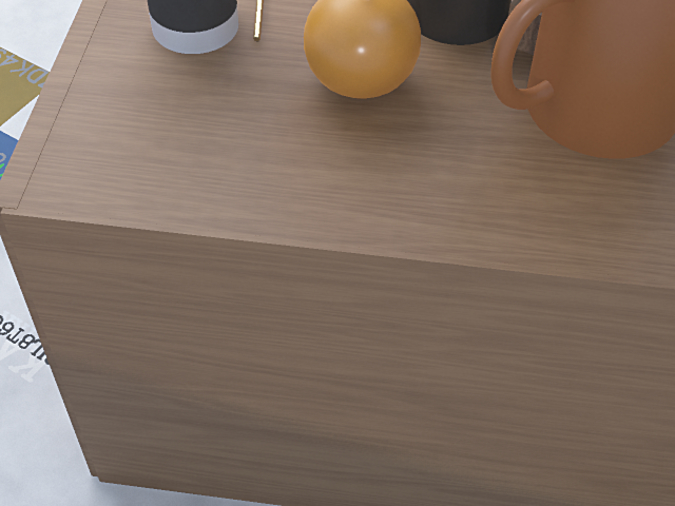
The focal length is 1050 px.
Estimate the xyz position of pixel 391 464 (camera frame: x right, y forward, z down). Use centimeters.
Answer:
(3.4, 65.2, 13.1)

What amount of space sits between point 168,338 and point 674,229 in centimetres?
27.0

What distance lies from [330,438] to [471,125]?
0.213 meters

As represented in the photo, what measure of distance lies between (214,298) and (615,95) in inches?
8.75

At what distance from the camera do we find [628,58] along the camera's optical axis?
1.580 ft

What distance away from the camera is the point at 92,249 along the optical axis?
0.518 metres

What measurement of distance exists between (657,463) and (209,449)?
0.900 ft

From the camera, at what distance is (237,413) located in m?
0.628

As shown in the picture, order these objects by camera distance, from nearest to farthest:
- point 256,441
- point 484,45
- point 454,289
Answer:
1. point 454,289
2. point 484,45
3. point 256,441

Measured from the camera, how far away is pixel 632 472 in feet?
2.032

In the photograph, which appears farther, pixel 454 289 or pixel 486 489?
pixel 486 489

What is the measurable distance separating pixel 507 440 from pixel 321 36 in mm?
257

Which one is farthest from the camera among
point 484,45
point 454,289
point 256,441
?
point 256,441

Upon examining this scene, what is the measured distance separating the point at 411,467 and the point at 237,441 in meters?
0.110

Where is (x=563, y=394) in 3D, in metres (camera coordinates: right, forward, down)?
(0.122, 0.563, 0.076)

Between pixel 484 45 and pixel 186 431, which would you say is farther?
pixel 186 431

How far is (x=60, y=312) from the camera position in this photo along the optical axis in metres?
0.567

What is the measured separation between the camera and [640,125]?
0.516 meters

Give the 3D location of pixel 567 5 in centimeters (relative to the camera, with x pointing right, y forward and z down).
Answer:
(10.6, 48.3, -11.4)

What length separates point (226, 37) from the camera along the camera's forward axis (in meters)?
0.581

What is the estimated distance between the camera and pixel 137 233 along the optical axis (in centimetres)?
50.3

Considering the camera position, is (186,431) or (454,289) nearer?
(454,289)

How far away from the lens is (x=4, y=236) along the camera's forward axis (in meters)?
0.526
